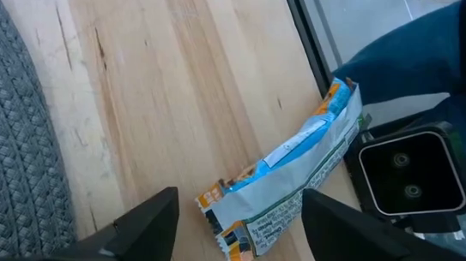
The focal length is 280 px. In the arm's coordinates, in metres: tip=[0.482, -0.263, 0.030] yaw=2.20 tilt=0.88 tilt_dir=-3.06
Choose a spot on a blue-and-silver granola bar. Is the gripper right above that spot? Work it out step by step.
Blue-and-silver granola bar: pixel (289, 180)
Where the gripper would land: (240, 200)
Error right in the image ≈ 0.020 m
Error up in the image ≈ 0.009 m
Image right, in the arm's axes = (cos(yaw), sin(yaw)) = (cos(2.20), sin(2.20)) = (-0.589, 0.808)
Image up, in the arm's axes = (-sin(yaw), cos(yaw)) = (-0.808, -0.589)
Move = error right * image right + error up * image up = 0.020 * (-0.589, 0.808) + 0.009 * (-0.808, -0.589) = (-0.019, 0.011) m
Goal = tip + move = (0.482, -0.263) + (-0.019, 0.011) = (0.463, -0.252) m
Length of the move = sqrt((-0.019)^2 + 0.011^2) = 0.022 m
Lined up (within 0.02 m)? 0.022 >= 0.02, so no
